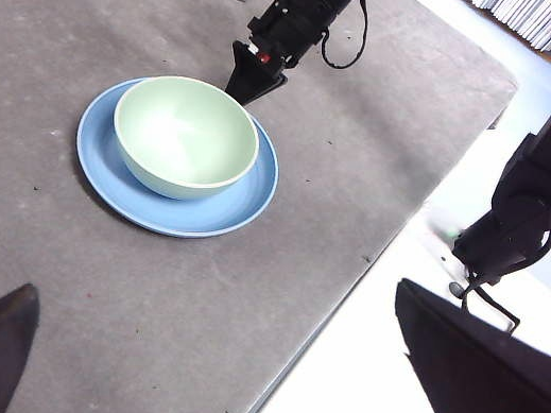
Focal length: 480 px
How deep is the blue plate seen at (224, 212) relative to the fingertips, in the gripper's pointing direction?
In the pointing direction, the distance still to close between the jaws and the blue plate seen at (224, 212) is 31.7 cm.
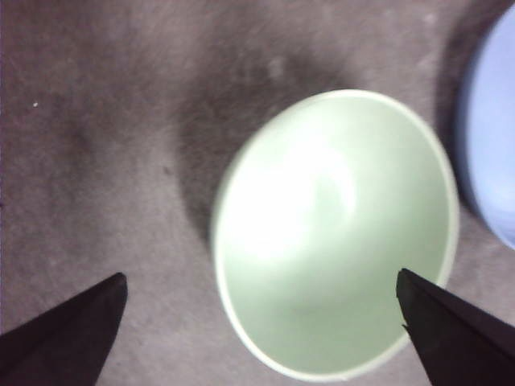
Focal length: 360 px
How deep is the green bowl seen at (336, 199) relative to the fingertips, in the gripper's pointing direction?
In the pointing direction, the distance still to close between the jaws and the green bowl seen at (336, 199) is 10.4 cm.
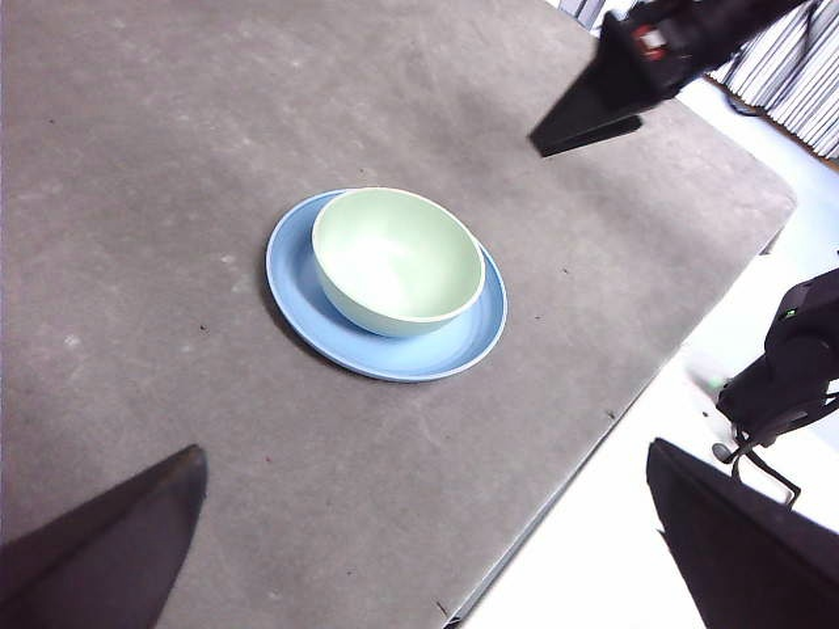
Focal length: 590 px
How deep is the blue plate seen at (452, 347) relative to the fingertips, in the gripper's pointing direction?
In the pointing direction, the distance still to close between the jaws and the blue plate seen at (452, 347) is 33.0 cm.
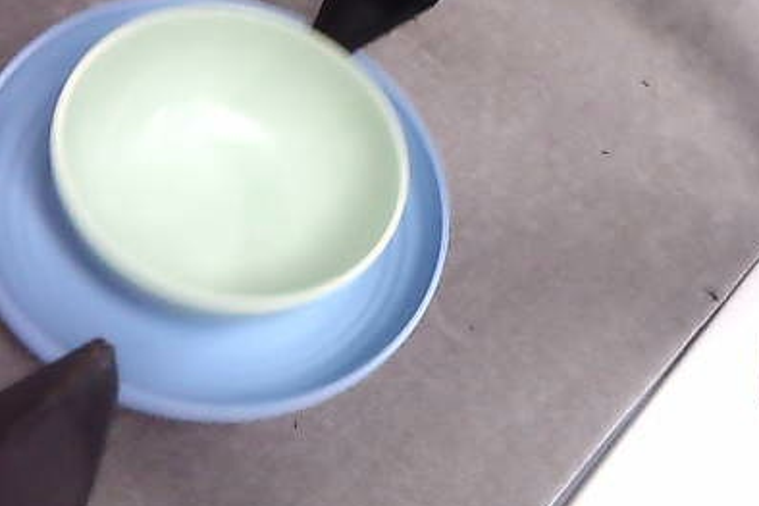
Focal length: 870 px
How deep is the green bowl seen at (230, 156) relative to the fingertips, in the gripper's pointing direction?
In the pointing direction, the distance still to close between the jaws and the green bowl seen at (230, 156) is 28.1 cm.
